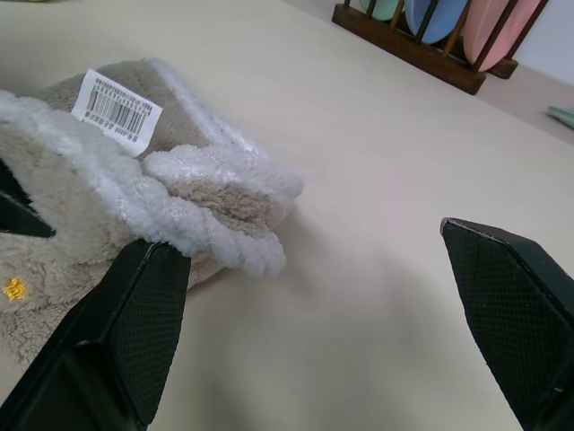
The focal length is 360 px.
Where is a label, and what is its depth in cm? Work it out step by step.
Pixel: (117, 107)
Endpoints: (79, 93), (152, 134)
Size in pixels = sqrt((152 - 79)^2 + (134 - 93)^2) = 84 px
Actual size: about 2.7 cm
Distance = focal length * actual size / size in pixels = 360 * 2.7 / 84 = 11.6 cm
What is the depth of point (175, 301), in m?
0.082
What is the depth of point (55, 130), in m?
0.090
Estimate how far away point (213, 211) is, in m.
0.109
